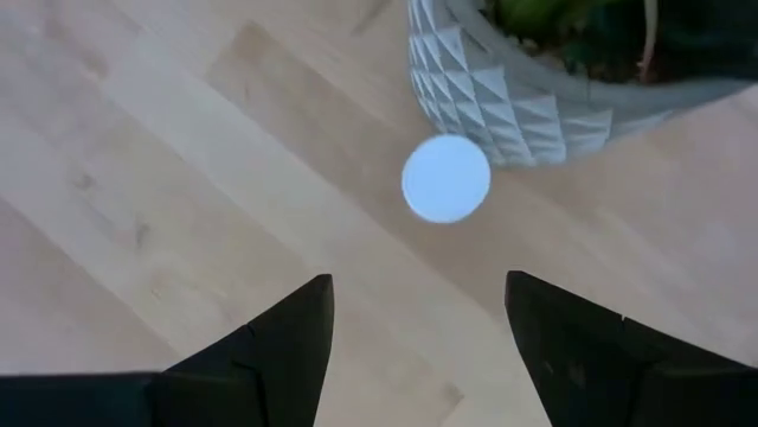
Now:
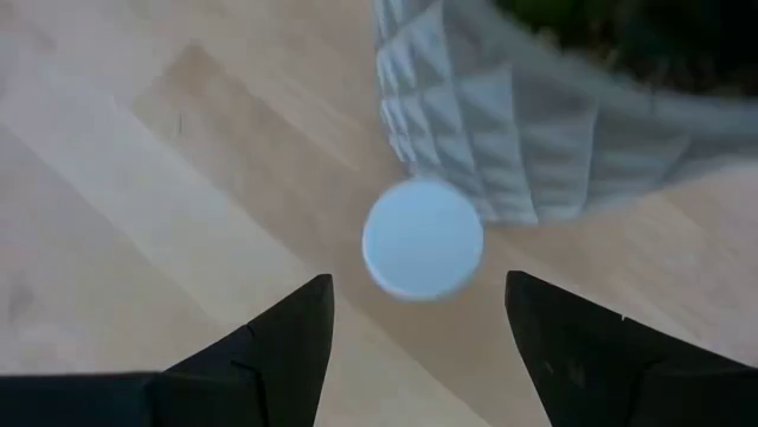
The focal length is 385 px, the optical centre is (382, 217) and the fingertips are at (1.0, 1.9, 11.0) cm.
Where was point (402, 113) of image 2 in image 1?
[429, 83]
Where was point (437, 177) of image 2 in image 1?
[457, 131]
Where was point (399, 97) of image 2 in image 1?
[428, 73]
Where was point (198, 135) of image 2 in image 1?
[261, 100]
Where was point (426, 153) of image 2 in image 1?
[449, 113]
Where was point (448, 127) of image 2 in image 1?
[465, 98]
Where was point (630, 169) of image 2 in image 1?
[585, 128]
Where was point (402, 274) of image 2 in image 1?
[431, 208]
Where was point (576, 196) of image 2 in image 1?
[558, 145]
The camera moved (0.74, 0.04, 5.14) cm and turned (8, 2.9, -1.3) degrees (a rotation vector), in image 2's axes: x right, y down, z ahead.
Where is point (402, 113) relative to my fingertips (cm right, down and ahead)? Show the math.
Same point in image 1: (429, 83)
Lens distortion: small
Corrected for the turn = (429, 83) rotated by (-8, -2.9, 1.3) degrees = (410, 142)
Shift in y = 142 − 113 = 29 px
Pixels from centre = 142 − 217 = -75 px
Depth = (focal length × move down − pixels from centre × move ahead) ÷ shift = (385 × 0.04 − (-75) × 5.14) ÷ 29 = (15.4 − (-385.5)) ÷ 29 = 400.9 ÷ 29 = 13.8 cm
Right of the camera = (x − centre x) × depth ÷ focal length = (402 − 382) × 13.8 ÷ 385 = 0.7 cm
Down from the camera = (y − centre y) × depth ÷ focal length = (113 − 217) × 13.8 ÷ 385 = -3.7 cm
From the fingertips = (right, down, depth) − fingertips = (0.7, -3.7, 13.8) − (1.0, 1.9, 11.0) = (-0.3, -5.6, 2.8) cm
Between the fingers? no
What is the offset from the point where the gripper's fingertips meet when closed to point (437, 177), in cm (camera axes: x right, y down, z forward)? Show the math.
Same point in image 1: (457, 131)
Lens distortion: small
Corrected for the turn = (457, 131) rotated by (-8, -2.9, 1.3) degrees = (437, 188)
Shift in y = 188 − 177 = 11 px
Pixels from centre = 188 − 217 = -29 px
Depth = (focal length × move down − pixels from centre × move ahead) ÷ shift = (385 × 0.04 − (-29) × 5.14) ÷ 11 = (15.4 − (-149.06)) ÷ 11 = 164.46 ÷ 11 = 15.0 cm
Right of the camera = (x − centre x) × depth ÷ focal length = (437 − 382) × 15.0 ÷ 385 = 2.1 cm
Down from the camera = (y − centre y) × depth ÷ focal length = (177 − 217) × 15.0 ÷ 385 = -1.6 cm
From the fingertips = (right, down, depth) − fingertips = (2.1, -1.6, 15.0) − (1.0, 1.9, 11.0) = (1.1, -3.5, 4.0) cm
Between the fingers? no
